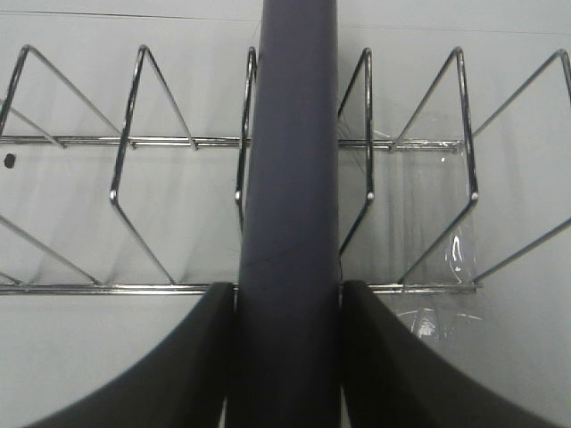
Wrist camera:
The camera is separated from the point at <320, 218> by 11.6 cm.
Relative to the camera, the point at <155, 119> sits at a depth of 25.9 cm.
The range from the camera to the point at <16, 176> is 24.4 cm.
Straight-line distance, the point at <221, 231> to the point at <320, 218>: 12.8 cm.
